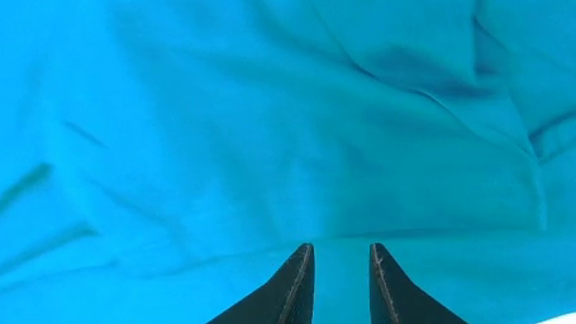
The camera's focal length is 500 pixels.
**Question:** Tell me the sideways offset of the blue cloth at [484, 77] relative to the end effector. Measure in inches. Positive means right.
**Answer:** 1.9

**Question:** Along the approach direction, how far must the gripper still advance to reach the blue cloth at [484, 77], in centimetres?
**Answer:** 5.4

